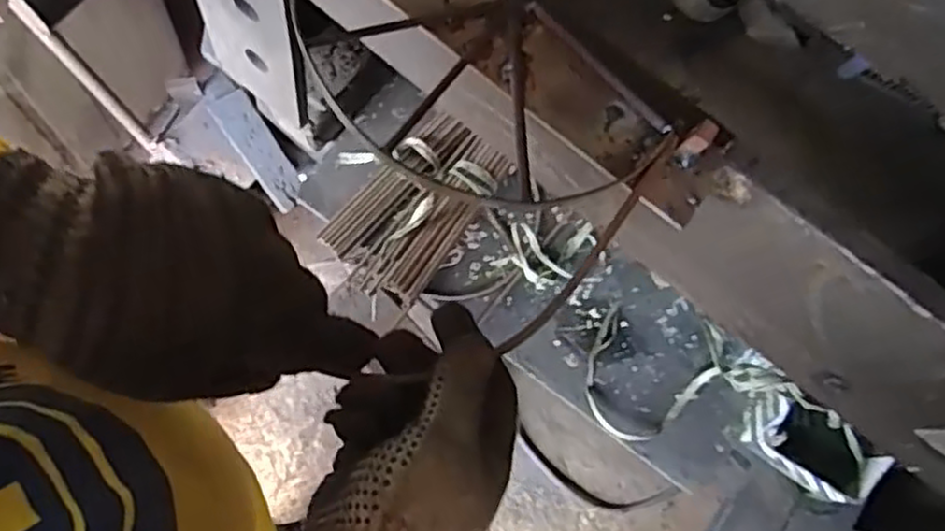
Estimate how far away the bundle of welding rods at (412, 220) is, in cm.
96.3
